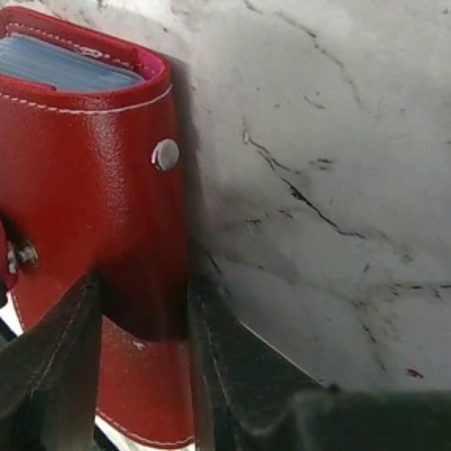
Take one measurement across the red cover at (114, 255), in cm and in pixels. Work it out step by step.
Real size ~ 12.2 cm
Edge pixels: (25, 10), (184, 444)
Size in pixels = sqrt((184 - 25)**2 + (444 - 10)**2) = 462 px
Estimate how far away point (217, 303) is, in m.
0.120
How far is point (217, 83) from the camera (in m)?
0.116
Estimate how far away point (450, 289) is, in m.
0.096
